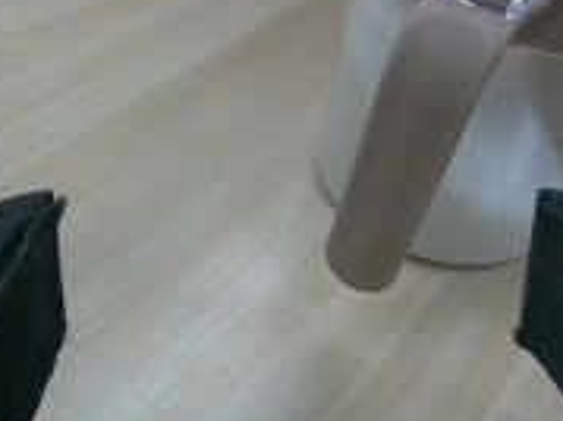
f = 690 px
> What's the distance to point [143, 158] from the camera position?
About 0.212 meters
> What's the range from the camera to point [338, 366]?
About 0.176 meters
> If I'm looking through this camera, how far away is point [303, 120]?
About 0.234 meters
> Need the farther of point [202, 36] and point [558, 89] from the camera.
Point [202, 36]
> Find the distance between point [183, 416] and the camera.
About 0.161 meters
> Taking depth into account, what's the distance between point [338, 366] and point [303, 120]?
About 0.092 meters
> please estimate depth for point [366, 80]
About 0.176 meters
